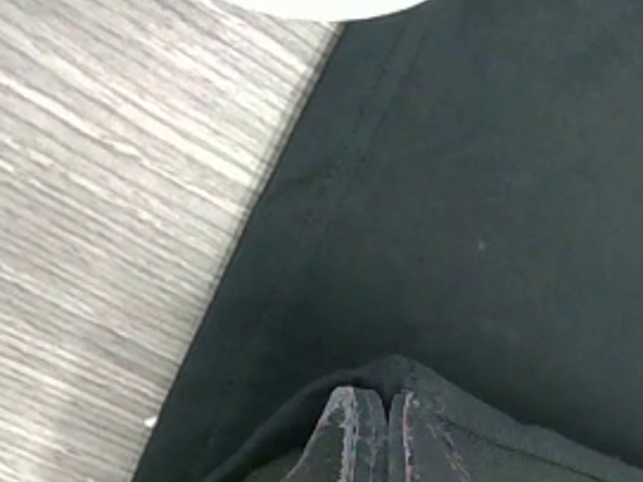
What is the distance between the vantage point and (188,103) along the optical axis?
22.2cm

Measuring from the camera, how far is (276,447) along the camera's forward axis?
0.731 feet

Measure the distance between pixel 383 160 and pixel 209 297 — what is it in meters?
0.056

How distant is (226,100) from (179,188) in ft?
0.078

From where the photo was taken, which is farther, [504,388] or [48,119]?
[504,388]

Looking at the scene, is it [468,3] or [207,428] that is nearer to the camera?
[207,428]

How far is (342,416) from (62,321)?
10.0 cm

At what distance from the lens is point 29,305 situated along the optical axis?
209mm

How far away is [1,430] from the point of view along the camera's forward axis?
206 millimetres

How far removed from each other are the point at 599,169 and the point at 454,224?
0.049 m

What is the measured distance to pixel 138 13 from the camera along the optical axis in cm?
21.9

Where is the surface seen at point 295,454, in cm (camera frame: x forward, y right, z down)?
(22.3, -0.6, 5.2)

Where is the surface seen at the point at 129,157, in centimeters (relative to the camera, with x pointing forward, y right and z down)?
(21.7, -4.3, -1.8)

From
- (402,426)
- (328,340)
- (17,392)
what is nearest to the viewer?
(402,426)

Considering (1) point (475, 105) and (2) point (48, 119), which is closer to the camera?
(2) point (48, 119)

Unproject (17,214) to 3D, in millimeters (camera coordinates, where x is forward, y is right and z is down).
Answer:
(209, -65, -5)

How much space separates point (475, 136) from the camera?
246mm

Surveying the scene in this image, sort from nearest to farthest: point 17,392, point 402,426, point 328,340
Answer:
point 402,426 → point 17,392 → point 328,340

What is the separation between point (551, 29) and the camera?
0.838ft

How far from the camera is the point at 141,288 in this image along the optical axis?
0.217 metres

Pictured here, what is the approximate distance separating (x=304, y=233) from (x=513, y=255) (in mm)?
59

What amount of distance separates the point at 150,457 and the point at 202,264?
1.81 inches

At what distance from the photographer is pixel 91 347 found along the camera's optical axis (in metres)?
0.213
